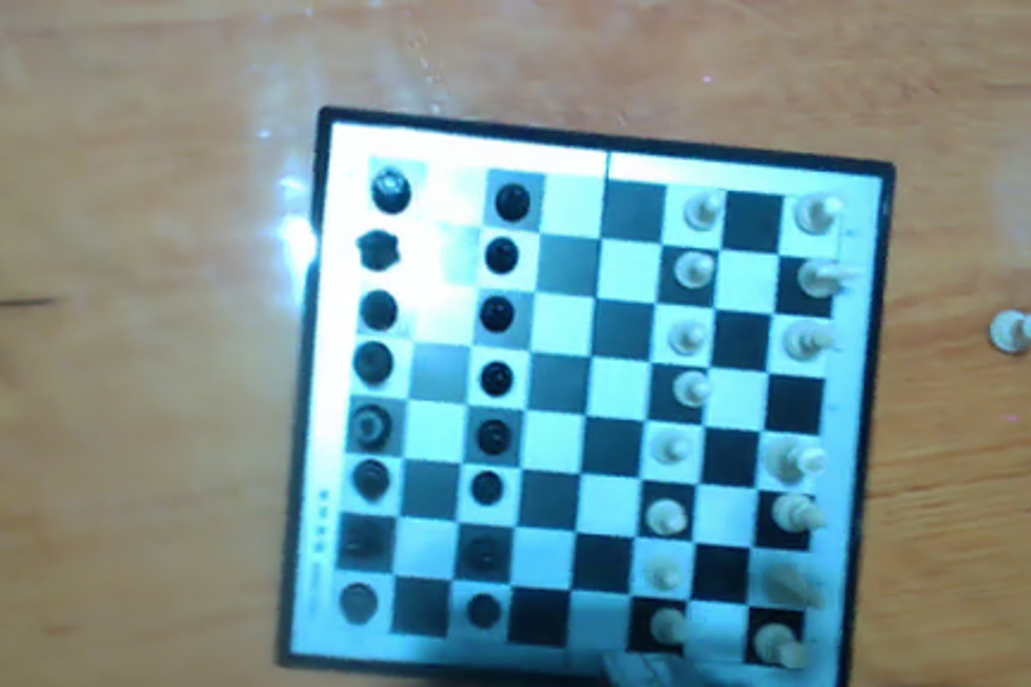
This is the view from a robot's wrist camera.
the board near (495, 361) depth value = 41 cm
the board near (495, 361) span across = 22 cm
